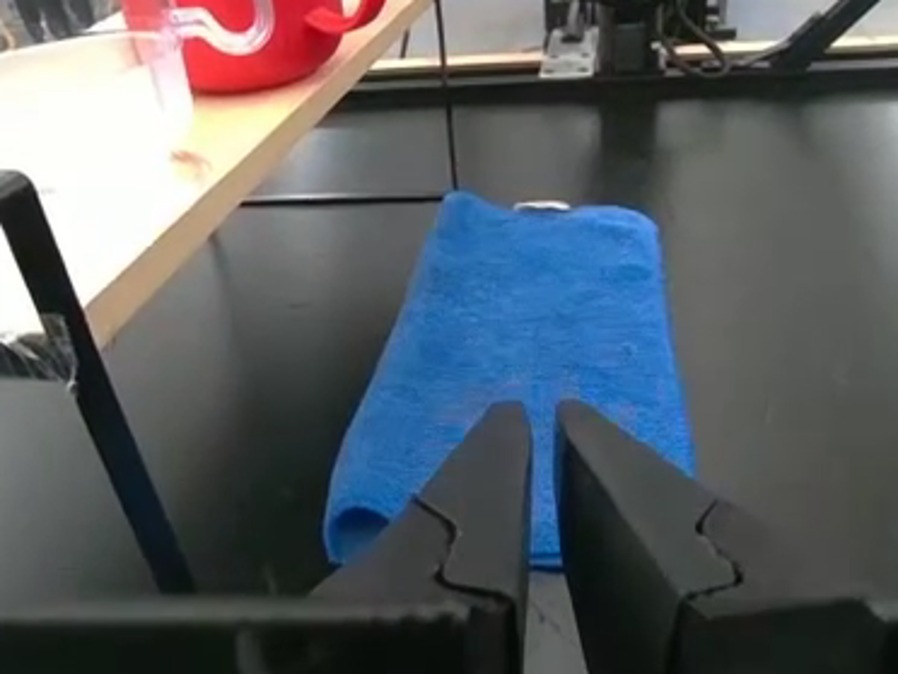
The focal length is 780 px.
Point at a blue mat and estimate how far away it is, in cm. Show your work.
Location: (525, 349)
Edge pixels: (373, 378), (685, 386)
Apparent size = √((685 - 373)² + (386 - 378)²) = 312 px
True size ≈ 14.3 cm
Distance = focal length · true size / apparent size = 780 · 14.3 / 312 = 35.8 cm
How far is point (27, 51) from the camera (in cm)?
18.2
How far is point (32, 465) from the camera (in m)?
0.360
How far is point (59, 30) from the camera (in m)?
0.184
